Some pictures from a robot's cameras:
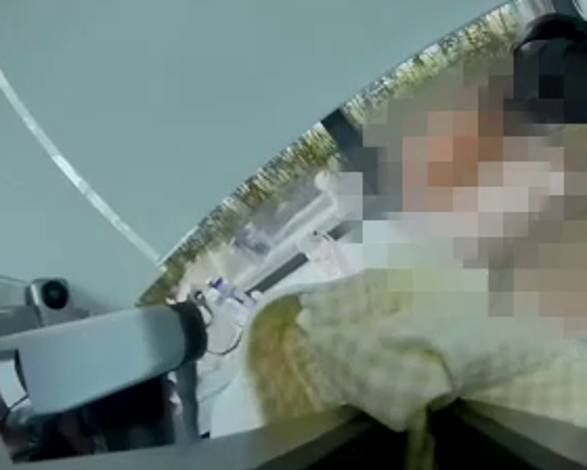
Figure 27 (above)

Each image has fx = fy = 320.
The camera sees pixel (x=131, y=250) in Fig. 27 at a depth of 1.30 m.
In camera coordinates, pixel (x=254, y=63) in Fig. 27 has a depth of 0.92 m.
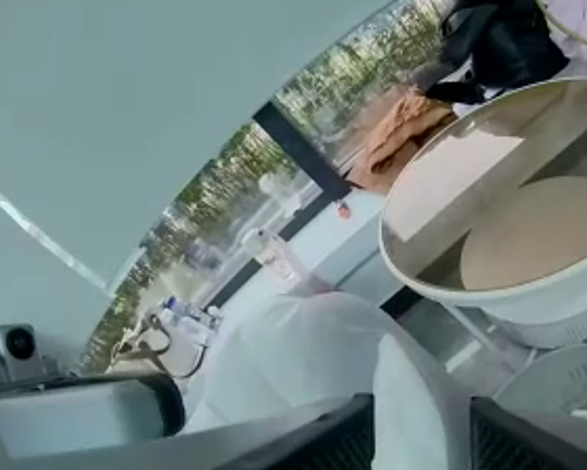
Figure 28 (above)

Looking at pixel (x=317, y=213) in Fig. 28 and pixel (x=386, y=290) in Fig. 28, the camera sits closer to pixel (x=386, y=290) in Fig. 28.
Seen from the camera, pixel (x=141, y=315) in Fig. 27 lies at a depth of 0.13 m.
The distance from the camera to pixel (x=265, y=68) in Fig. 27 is 0.92 m.
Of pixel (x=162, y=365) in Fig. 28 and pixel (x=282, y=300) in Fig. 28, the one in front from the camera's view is pixel (x=282, y=300) in Fig. 28.
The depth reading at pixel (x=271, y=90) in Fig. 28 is 0.92 m.
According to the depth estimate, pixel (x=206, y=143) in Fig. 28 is 0.99 m from the camera.
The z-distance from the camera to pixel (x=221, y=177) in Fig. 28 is 1.40 m.
